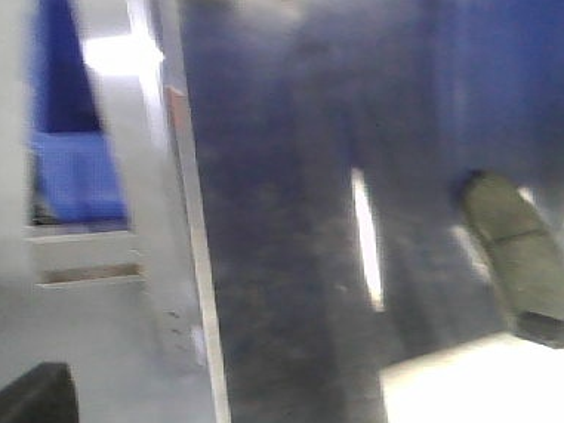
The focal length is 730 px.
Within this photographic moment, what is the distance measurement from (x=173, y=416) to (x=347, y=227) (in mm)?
853

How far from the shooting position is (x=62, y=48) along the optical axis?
42.07 inches

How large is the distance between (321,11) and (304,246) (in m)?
0.206

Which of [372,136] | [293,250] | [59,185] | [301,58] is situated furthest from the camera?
[59,185]

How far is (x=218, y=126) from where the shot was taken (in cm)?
45.0

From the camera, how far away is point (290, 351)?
35.5cm

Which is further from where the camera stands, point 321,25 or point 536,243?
point 321,25

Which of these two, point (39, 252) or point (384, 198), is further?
point (39, 252)

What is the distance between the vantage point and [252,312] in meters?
0.368

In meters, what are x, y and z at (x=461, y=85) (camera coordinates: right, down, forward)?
(0.118, -0.084, 0.477)

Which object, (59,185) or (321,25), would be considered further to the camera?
(59,185)

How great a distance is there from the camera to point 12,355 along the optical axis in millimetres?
1212

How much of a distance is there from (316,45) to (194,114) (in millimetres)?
102

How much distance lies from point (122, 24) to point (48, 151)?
250 mm

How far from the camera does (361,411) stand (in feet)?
1.101

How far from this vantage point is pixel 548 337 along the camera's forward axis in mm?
359

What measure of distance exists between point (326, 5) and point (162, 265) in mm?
479

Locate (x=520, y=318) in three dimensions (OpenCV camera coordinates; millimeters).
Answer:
(121, 55, 364)

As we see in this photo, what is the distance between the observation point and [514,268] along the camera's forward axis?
0.376 meters

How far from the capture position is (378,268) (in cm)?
38.5

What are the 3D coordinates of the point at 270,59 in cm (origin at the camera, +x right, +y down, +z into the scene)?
(-0.8, -10.1, 48.8)

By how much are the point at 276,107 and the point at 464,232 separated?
0.144 m

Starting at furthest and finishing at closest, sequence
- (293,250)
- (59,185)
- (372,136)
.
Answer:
(59,185), (372,136), (293,250)
